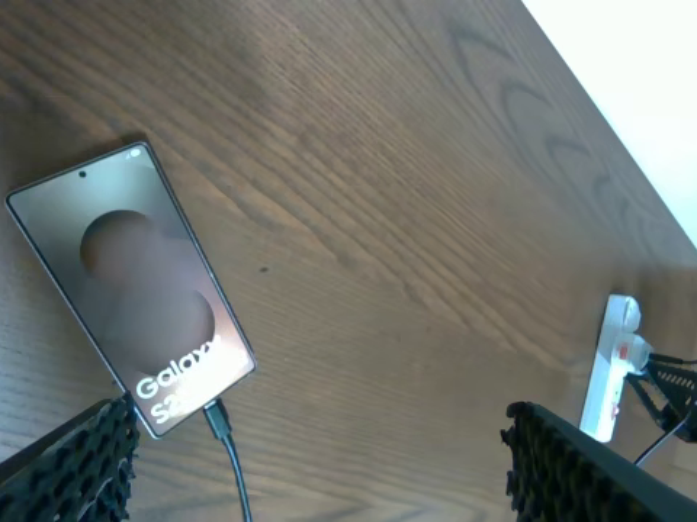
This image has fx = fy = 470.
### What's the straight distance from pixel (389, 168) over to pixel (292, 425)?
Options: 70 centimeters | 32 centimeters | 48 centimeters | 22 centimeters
22 centimeters

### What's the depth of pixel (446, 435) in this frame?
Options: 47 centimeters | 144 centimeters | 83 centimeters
47 centimeters

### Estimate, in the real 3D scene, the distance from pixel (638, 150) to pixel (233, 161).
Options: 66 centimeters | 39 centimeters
66 centimeters

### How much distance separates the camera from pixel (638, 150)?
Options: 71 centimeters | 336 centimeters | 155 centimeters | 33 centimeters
71 centimeters

